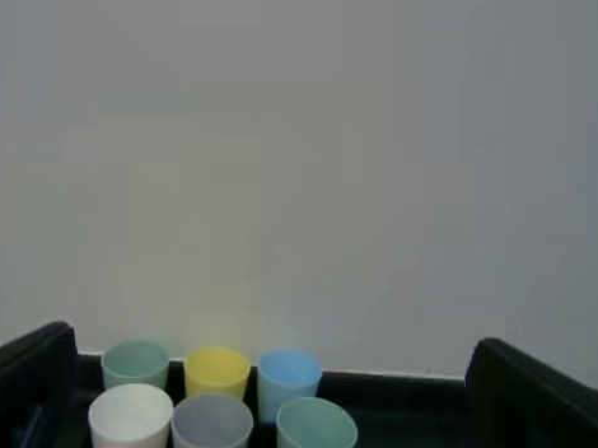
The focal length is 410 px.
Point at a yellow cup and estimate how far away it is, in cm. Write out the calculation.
Position in the image: (216, 364)
Edges: (184, 370), (248, 373)
Size in the image = √((248 − 184)² + (373 − 370)²) = 64 px
Actual size ≈ 7.1 cm
Distance from the camera = focal length × actual size / size in the image = 410 × 7.1 / 64 = 45.5 cm
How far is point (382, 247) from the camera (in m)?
0.49
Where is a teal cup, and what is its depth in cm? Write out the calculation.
Position in the image: (316, 425)
Edges: (278, 427), (355, 427)
Size in the image = 355 − 278 = 77 px
Actual size ≈ 7.3 cm
Distance from the camera = focal length × actual size / size in the image = 410 × 7.3 / 77 = 38.9 cm
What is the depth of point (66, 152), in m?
0.46
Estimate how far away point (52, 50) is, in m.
0.43
